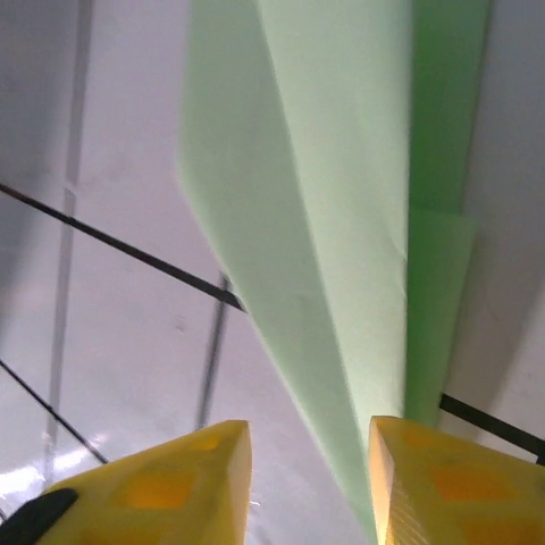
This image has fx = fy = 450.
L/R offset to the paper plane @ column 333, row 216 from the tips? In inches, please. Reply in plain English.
Should be 0.3 inches right.
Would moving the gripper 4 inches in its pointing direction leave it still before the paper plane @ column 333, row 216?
no
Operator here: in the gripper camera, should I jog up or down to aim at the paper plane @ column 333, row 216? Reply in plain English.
Move the hand up.
